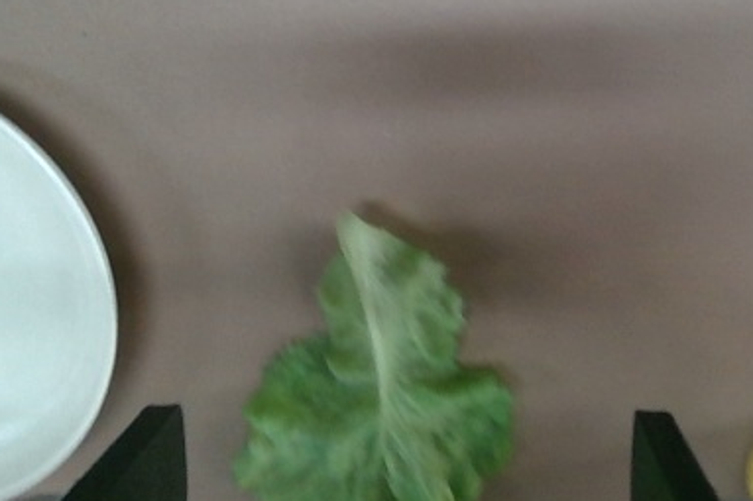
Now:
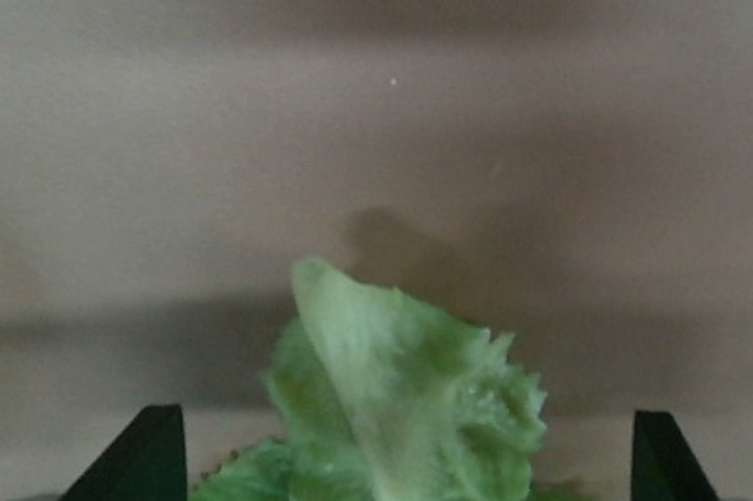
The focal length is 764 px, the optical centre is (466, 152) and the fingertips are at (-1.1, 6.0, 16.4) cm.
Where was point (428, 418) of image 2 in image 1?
[400, 302]
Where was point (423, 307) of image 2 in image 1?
[400, 242]
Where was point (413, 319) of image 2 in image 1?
[394, 247]
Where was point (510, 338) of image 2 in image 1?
[445, 269]
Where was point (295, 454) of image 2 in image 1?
[329, 338]
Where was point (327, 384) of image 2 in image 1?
[349, 287]
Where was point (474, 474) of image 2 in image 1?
[423, 340]
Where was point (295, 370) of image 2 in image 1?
[333, 285]
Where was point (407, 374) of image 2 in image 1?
[389, 274]
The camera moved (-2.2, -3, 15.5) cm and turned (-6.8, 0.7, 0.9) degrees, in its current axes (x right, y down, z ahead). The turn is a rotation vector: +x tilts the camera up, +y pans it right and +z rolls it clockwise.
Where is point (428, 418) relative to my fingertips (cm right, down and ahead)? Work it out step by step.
Same point in image 1: (400, 302)
Lens distortion: small
Corrected for the turn = (400, 302) rotated by (6.8, -0.7, -0.9) degrees = (393, 211)
Disparity in y = 211 − 418 = -207 px
Pixels from centre = 211 − 152 = 59 px
Depth = (focal length × move down − pixels from centre × move ahead) ÷ disparity = (764 × (-3) − 59 × 15.5) ÷ (-207) = (-2292 − 914.5) ÷ (-207) = -3206.5 ÷ (-207) = 15.5 cm
Right of the camera = (x − centre x) × depth ÷ focal length = (428 − 466) × 15.5 ÷ 764 = -0.8 cm
Down from the camera = (y − centre y) × depth ÷ focal length = (418 − 152) × 15.5 ÷ 764 = 5.4 cm
From the fingertips = (right, down, depth) − fingertips = (-0.8, 5.4, 15.5) − (-1.1, 6.0, 16.4) = (0.3, -0.6, -0.9) cm
Between the fingers? yes
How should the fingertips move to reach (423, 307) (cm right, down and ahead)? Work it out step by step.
Same point in image 1: (400, 242)
Lens distortion: small
Corrected for the turn = (400, 242) rotated by (6.8, -0.7, -0.9) degrees = (392, 152)
Disparity in y = 152 − 307 = -155 px
Pixels from centre = 152 − 152 = 0 px
Depth = (focal length × move down − pixels from centre × move ahead) ÷ disparity = (764 × (-3) − 0 × 15.5) ÷ (-155) = (-2292 − 0) ÷ (-155) = -2292 ÷ (-155) = 14.8 cm
Right of the camera = (x − centre x) × depth ÷ focal length = (423 − 466) × 14.8 ÷ 764 = -0.8 cm
Down from the camera = (y − centre y) × depth ÷ focal length = (307 − 152) × 14.8 ÷ 764 = 3.0 cm
From the fingertips = (right, down, depth) − fingertips = (-0.8, 3.0, 14.8) − (-1.1, 6.0, 16.4) = (0.3, -3.0, -1.6) cm
Between the fingers? no
